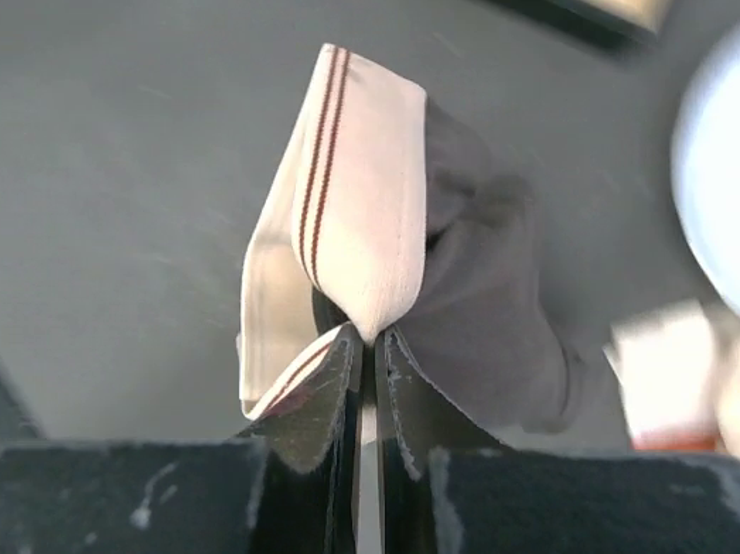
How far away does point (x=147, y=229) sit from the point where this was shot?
Roughly 37.3 centimeters.

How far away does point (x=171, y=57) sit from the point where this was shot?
Roughly 36.8 centimeters.

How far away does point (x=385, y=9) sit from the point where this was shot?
Roughly 36.3 centimeters.

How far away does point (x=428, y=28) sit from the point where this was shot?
Roughly 36.3 centimeters.

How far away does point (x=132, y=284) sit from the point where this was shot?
Roughly 37.5 centimeters.

